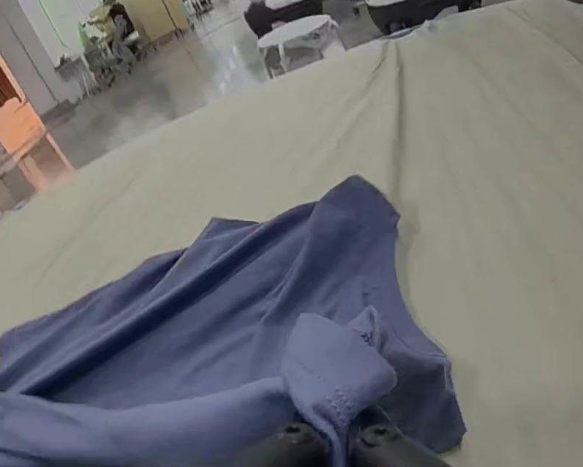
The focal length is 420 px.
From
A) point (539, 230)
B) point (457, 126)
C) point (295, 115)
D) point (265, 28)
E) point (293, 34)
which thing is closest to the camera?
point (539, 230)

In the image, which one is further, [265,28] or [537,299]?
[265,28]

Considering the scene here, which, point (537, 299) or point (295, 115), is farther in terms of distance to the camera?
point (295, 115)

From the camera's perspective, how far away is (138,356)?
40.9 centimetres

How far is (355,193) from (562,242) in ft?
0.71

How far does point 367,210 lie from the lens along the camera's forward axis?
0.43 m

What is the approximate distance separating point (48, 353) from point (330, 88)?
27.40 inches

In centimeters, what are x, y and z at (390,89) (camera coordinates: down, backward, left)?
(-25.8, -70.2, -17.3)

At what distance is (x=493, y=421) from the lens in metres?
0.24

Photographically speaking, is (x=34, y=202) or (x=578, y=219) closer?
(x=578, y=219)

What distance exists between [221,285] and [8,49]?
7987mm

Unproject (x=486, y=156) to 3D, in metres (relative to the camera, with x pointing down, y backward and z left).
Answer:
(-0.093, -0.456, -0.232)

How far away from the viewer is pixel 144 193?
791 mm

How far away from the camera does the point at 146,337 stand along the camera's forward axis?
421 millimetres

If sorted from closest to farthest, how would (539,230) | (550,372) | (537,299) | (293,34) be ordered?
1. (550,372)
2. (537,299)
3. (539,230)
4. (293,34)

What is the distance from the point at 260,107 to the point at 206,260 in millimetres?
513

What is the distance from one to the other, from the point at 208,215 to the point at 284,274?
9.24 inches

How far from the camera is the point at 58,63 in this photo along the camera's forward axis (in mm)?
6230

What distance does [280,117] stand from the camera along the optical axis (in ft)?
2.62

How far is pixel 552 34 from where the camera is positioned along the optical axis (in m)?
0.64

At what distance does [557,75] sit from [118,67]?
750.6 centimetres

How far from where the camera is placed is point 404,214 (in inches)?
17.29

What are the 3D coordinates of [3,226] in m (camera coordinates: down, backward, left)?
(-0.022, -1.159, 0.940)
